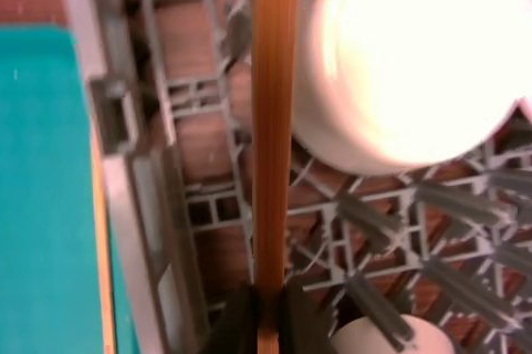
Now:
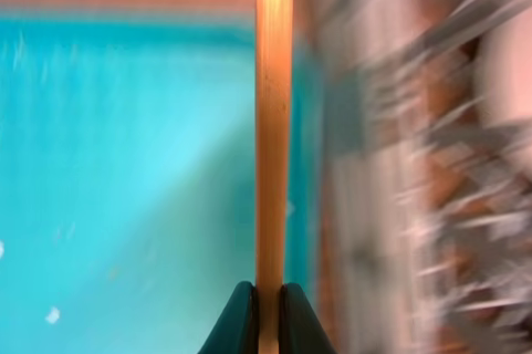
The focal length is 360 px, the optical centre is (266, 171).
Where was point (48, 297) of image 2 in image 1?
out of view
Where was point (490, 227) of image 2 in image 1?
[321, 213]
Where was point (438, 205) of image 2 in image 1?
hidden
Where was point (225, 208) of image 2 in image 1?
[67, 211]
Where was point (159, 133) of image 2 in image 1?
out of view
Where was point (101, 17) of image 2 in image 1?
out of view
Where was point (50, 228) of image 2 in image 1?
out of view
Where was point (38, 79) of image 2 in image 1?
out of view
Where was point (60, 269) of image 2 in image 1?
out of view
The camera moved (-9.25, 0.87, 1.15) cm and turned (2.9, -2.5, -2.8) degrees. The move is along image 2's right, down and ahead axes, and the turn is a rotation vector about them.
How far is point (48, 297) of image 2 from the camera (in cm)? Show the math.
In image 1: out of view, so can't triangulate
Estimated depth ≈ 21.7 cm
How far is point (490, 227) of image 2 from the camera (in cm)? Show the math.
In image 1: (321, 213)
Lens distortion: small
Corrected for the turn = (321, 213) rotated by (-2.9, 2.5, 2.8) degrees = (335, 235)
Disparity in x = 335 - 490 = -155 px
Pixels from centre = 335 - 266 = 69 px
Depth = (focal length × move right - pixels from centre × move ahead) / disparity = (360 × (-9.25) - 69 × 1.15) / (-155) = (-3330 - 79.35) / (-155) = -3409.35 / (-155) = 22.0 cm
